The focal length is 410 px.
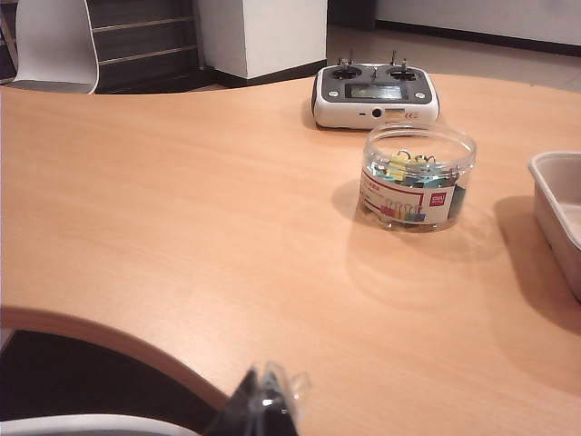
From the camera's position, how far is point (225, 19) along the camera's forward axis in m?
3.19

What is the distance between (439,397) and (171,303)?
18.9 centimetres

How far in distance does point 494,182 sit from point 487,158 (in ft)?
0.20

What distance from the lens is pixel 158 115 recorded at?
0.63 metres

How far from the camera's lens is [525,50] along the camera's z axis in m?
4.48

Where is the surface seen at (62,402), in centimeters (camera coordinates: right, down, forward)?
(-15.1, 11.7, 26.4)

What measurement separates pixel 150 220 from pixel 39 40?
1.93m

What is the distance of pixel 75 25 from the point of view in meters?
1.77

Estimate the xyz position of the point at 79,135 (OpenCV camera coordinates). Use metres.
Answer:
(-0.297, -0.113, 0.564)

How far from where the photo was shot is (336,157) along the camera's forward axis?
0.51 meters

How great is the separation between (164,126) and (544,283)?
0.50m

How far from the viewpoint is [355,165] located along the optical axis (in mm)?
487

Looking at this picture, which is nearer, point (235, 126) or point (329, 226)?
point (329, 226)

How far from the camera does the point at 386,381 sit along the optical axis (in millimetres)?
246

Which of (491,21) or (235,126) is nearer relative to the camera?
(235,126)

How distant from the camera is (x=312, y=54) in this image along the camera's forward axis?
3.74 meters

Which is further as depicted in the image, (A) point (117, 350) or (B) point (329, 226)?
(B) point (329, 226)

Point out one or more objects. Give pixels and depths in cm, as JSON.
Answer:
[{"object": "white-and-black remote controller", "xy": [374, 94], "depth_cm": 56.9}, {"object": "round wooden table", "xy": [182, 208], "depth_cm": 40.7}, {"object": "white chair", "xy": [56, 45], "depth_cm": 182.7}, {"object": "beige rectangular paper box", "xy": [559, 213], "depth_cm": 30.4}]
